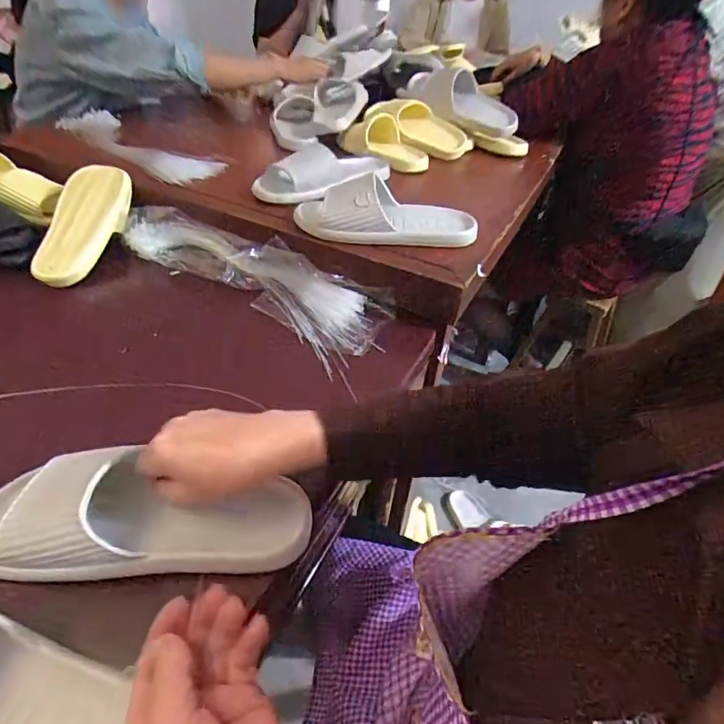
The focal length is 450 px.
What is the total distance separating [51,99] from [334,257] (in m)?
0.902

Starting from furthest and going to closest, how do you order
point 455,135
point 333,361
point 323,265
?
point 455,135
point 323,265
point 333,361

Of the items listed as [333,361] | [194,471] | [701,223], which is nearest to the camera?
[194,471]

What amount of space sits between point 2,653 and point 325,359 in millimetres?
382

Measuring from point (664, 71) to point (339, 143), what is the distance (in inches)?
27.97

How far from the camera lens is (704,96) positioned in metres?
1.010

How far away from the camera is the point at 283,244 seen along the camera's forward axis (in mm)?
637

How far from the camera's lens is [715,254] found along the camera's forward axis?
4.237ft

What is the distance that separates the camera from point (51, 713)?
0.915ft

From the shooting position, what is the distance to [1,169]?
2.581 feet

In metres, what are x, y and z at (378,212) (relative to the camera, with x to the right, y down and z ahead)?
(0.022, -0.204, 0.609)

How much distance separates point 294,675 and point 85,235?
0.924 m

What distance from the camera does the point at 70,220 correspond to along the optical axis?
2.211 ft

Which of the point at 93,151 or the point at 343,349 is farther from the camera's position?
the point at 93,151

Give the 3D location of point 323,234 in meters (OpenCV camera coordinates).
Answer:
(-0.054, -0.179, 0.628)

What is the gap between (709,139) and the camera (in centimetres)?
106.2

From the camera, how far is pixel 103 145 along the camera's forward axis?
811mm

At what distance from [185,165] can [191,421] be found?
2.121 feet

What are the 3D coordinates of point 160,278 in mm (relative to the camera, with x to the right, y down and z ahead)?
(-317, -132, 702)

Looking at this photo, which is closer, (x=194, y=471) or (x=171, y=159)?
(x=194, y=471)

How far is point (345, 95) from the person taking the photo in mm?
1023

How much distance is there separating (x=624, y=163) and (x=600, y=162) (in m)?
0.091

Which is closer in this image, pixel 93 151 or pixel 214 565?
pixel 214 565
